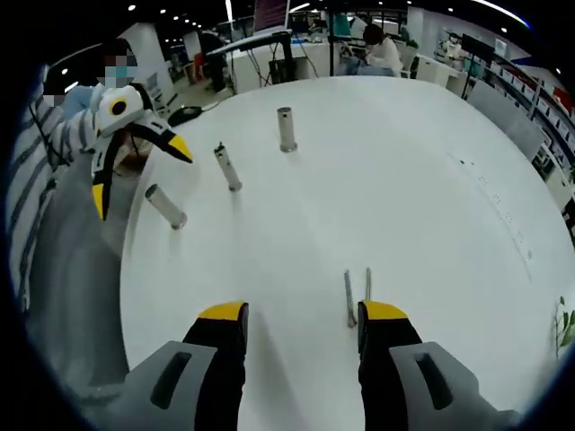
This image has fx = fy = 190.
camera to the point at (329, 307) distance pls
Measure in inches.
5.9

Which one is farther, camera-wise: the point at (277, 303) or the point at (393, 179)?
point at (393, 179)

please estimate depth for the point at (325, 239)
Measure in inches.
7.4

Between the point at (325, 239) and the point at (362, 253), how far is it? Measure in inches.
1.5

